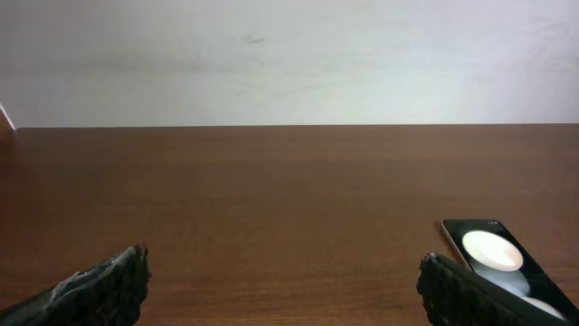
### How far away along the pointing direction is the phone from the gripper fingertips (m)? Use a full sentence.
The approach depth from the fingertips to the phone is about 0.168 m.

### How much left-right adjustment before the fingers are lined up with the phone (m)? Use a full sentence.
The left-right offset of the phone with respect to the end effector is 0.218 m to the right.

